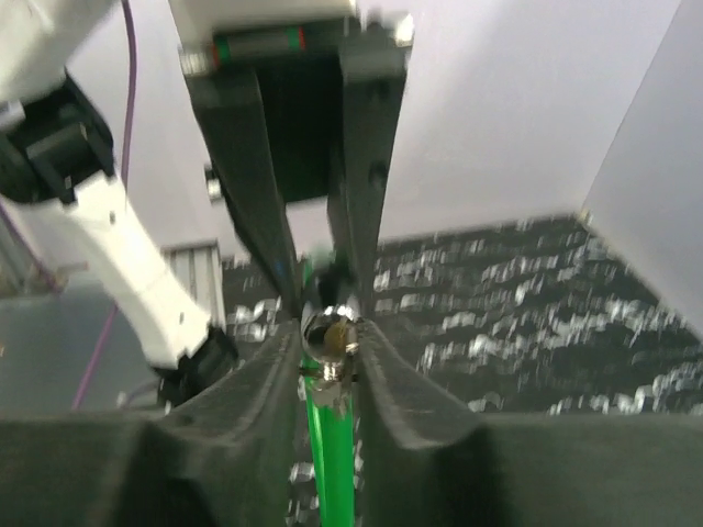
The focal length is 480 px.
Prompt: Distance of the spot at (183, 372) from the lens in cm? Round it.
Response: approx. 49 centimeters

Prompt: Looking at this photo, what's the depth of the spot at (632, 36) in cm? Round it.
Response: approx. 75 centimeters

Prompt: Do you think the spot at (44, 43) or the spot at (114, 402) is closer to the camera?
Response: the spot at (44, 43)

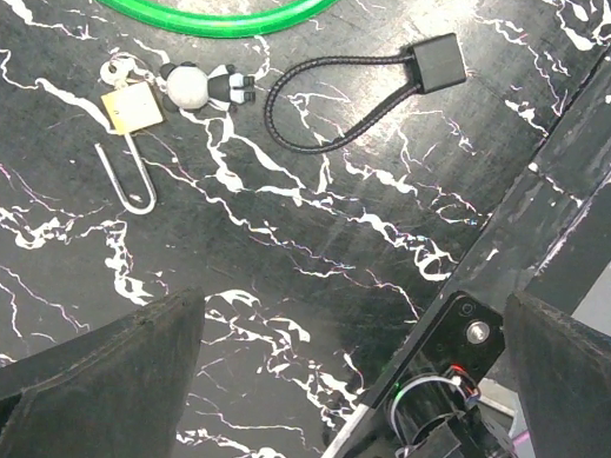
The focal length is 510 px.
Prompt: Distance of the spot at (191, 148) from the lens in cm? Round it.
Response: approx. 35 centimeters

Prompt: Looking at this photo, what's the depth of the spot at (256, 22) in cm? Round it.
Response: approx. 32 centimeters

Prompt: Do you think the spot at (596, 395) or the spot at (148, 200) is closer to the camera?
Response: the spot at (596, 395)

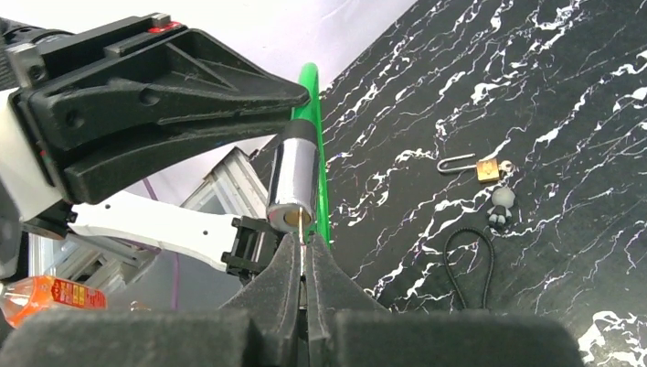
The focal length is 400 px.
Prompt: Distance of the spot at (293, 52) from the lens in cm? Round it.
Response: approx. 75 centimeters

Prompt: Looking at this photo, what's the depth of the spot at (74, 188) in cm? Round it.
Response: approx. 18 centimeters

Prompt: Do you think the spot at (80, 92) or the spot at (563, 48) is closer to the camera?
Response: the spot at (80, 92)

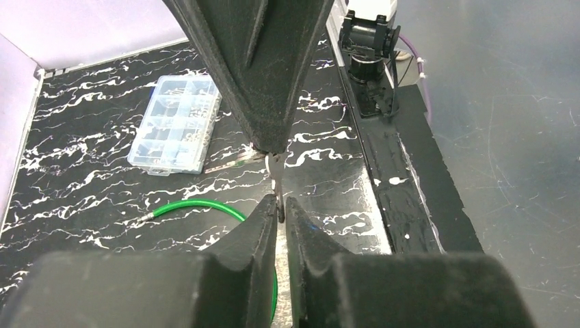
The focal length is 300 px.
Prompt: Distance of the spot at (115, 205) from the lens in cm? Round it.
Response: approx. 55 centimeters

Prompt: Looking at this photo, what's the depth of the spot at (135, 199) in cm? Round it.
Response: approx. 55 centimeters

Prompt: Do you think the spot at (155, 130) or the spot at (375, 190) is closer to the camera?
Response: the spot at (375, 190)

